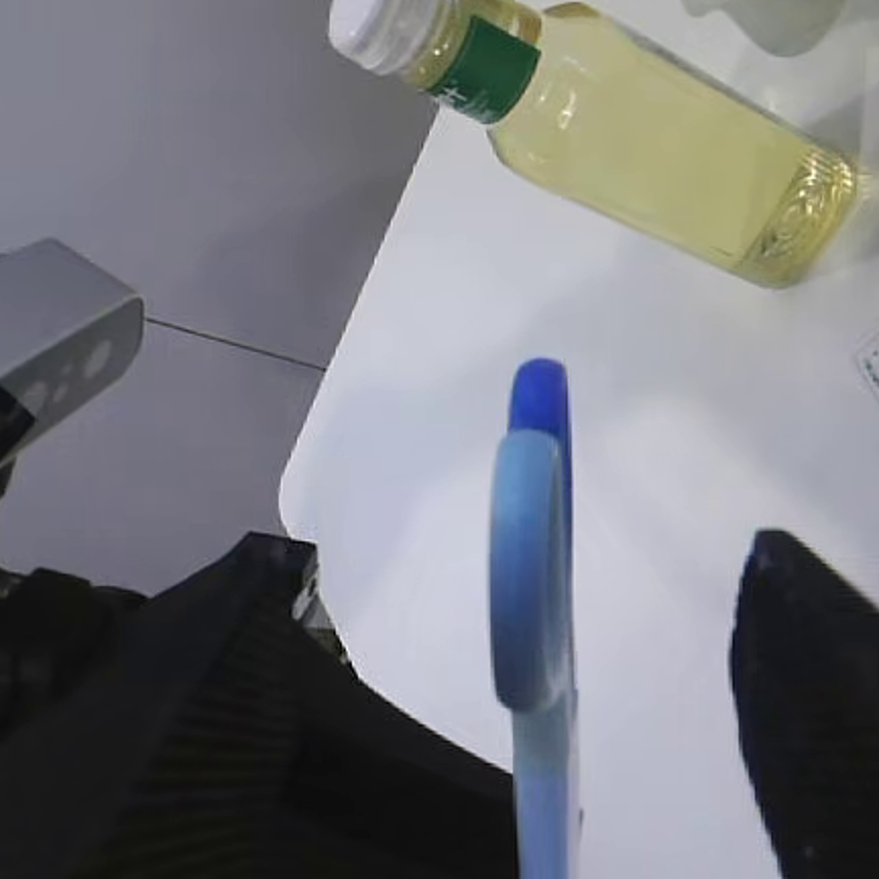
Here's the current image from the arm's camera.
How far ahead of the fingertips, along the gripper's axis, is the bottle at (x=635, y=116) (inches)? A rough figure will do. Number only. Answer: 10
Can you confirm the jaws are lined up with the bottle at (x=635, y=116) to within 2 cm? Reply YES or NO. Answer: NO.
